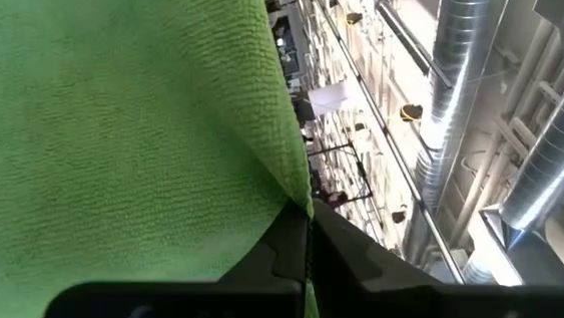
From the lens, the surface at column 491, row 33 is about 2613 millimetres away.
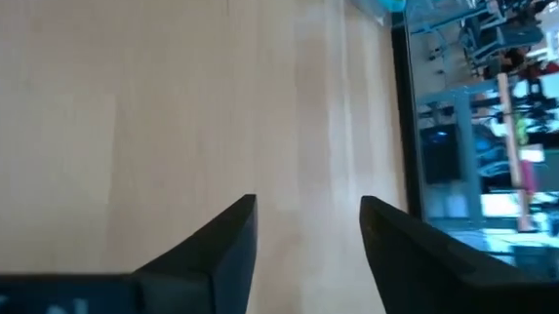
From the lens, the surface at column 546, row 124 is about 2818 millimetres away.
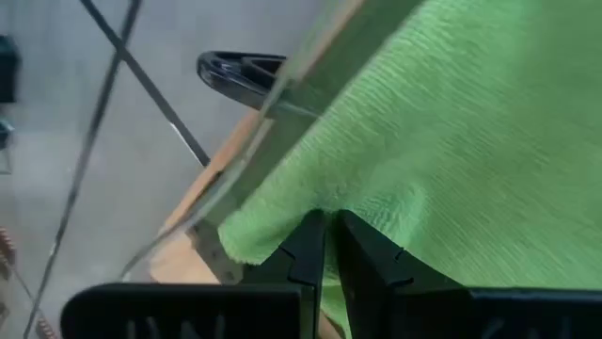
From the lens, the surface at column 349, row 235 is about 86 millimetres away.
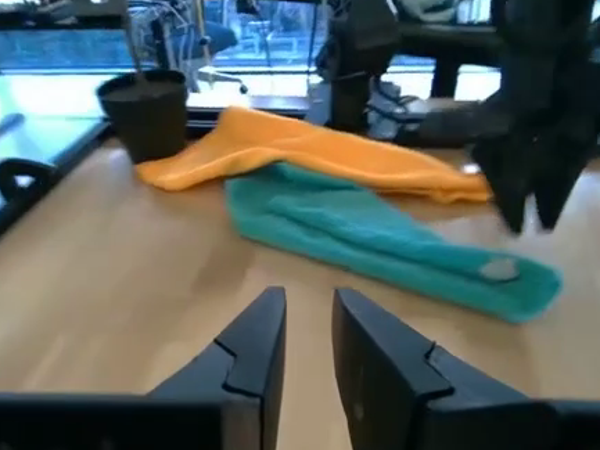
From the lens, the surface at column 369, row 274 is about 422 millimetres away.
